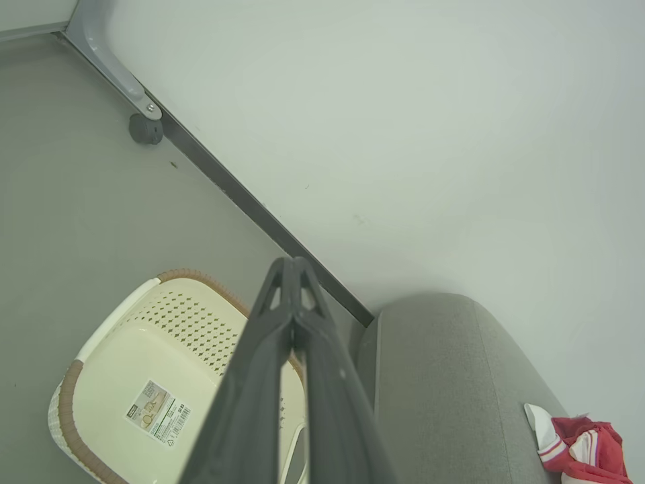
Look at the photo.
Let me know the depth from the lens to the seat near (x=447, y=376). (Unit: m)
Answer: Approximately 0.595 m
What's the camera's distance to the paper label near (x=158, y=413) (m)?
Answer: Approximately 0.420 m
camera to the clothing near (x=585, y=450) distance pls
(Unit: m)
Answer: Approximately 0.519 m
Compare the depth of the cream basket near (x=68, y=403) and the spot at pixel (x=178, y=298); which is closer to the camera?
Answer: The cream basket near (x=68, y=403)
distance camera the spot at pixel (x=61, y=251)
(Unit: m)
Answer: Approximately 0.414 m
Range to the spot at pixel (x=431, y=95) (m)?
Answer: Approximately 0.561 m
